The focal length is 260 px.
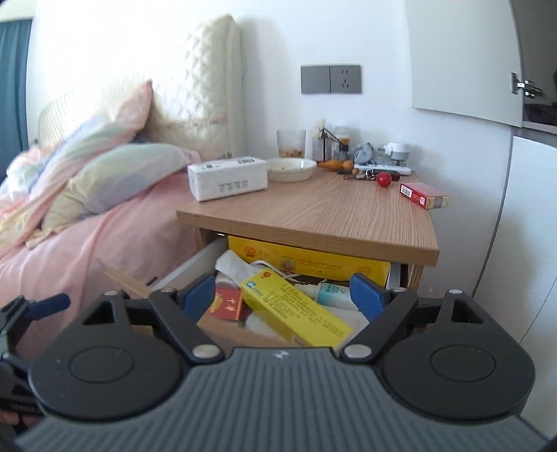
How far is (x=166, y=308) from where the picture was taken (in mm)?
76

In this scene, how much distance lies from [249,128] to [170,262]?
1.624ft

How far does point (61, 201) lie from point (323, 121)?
642 millimetres

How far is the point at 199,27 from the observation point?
1.990ft

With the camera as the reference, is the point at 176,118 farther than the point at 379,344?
Yes

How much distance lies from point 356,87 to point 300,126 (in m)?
0.203

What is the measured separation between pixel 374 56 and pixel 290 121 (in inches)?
12.43

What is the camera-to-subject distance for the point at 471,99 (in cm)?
49.4

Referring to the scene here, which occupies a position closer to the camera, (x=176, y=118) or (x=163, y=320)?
(x=163, y=320)

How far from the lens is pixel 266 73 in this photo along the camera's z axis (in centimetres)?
70.3

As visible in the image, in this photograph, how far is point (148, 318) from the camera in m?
0.074

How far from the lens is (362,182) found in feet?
1.735

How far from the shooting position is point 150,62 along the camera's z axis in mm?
685

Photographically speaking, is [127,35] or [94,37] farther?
[94,37]

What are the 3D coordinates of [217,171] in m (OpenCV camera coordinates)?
(-0.110, -0.075, 0.430)

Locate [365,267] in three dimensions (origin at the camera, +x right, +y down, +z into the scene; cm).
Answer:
(12.8, 8.0, 37.8)

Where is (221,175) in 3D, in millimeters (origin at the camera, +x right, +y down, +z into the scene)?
(-106, -68, 436)

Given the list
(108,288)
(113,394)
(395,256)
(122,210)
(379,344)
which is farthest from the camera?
(122,210)

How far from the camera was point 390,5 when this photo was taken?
489mm

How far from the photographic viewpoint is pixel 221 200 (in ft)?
1.452

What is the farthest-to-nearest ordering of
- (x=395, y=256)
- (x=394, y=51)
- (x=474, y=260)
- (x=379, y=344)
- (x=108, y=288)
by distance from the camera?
(x=474, y=260)
(x=394, y=51)
(x=108, y=288)
(x=395, y=256)
(x=379, y=344)

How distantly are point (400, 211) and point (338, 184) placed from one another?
169mm

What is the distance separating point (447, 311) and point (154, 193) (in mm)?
587
